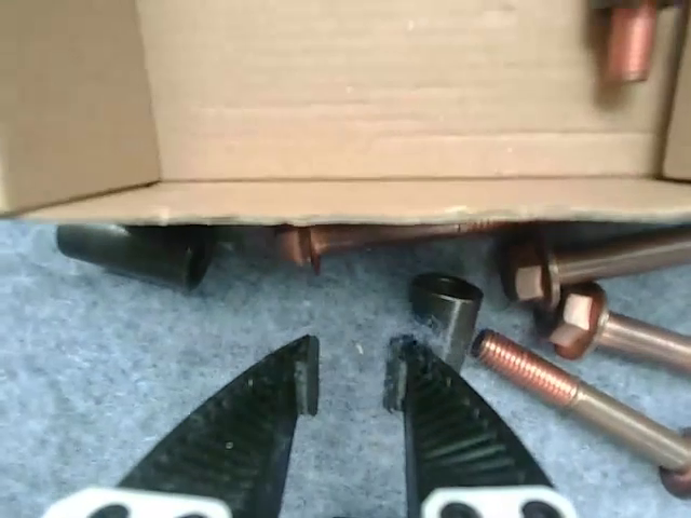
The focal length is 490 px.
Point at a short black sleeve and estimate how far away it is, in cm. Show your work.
Position in the image: (445, 311)
Edge pixels: (413, 313), (474, 328)
Span in the image = sqrt((474 - 413)^2 + (328 - 313)^2) = 63 px
True span ≈ 1.6 cm
Distance from the camera = focal length * true span / span in the image = 490 * 1.6 / 63 = 12.4 cm
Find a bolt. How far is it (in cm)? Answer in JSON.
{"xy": [626, 44], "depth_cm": 10.2}
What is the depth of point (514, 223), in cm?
12.1
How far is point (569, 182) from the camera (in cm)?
10.9
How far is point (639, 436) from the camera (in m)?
0.131
